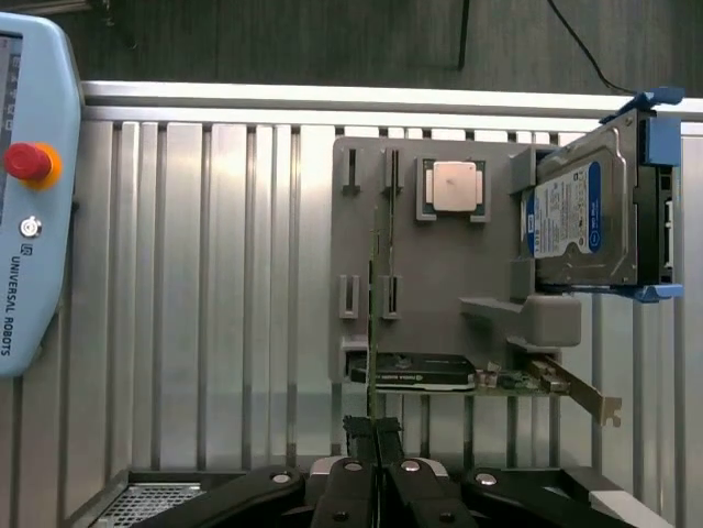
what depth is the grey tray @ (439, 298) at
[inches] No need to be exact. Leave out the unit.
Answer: 15
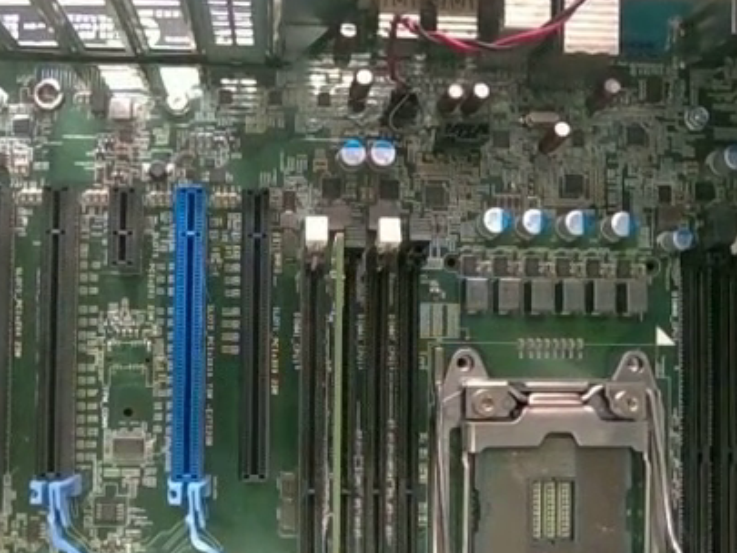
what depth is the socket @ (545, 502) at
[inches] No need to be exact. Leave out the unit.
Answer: 9
